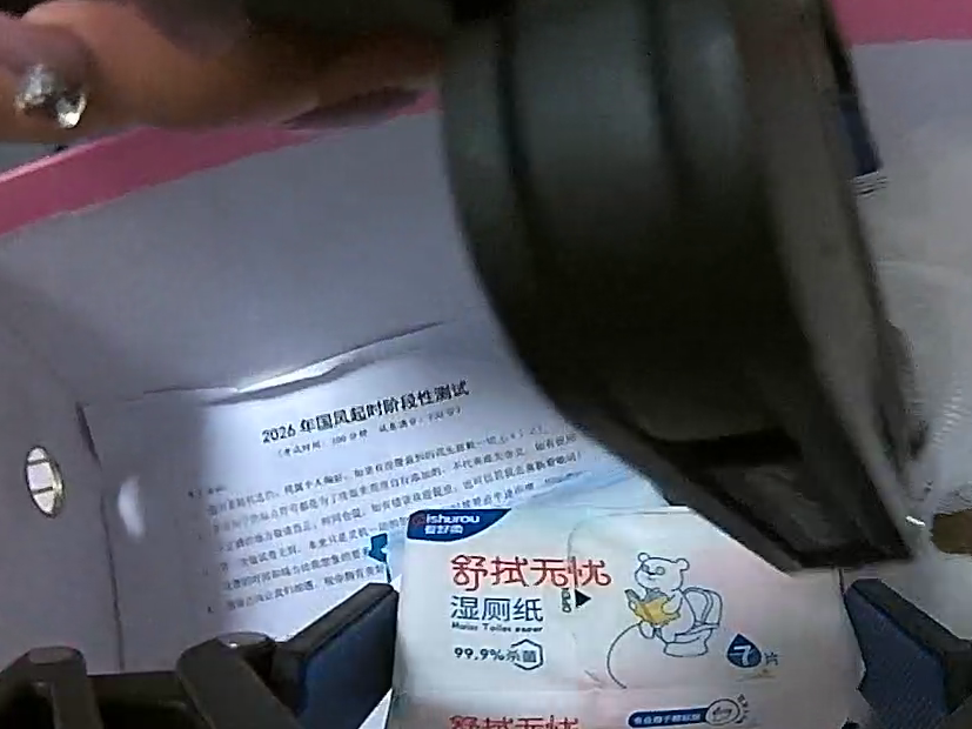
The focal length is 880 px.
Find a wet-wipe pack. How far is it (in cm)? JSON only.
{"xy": [563, 628], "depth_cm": 13.7}
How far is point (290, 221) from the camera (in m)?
0.183
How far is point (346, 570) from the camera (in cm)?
21.7
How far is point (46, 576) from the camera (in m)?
0.170
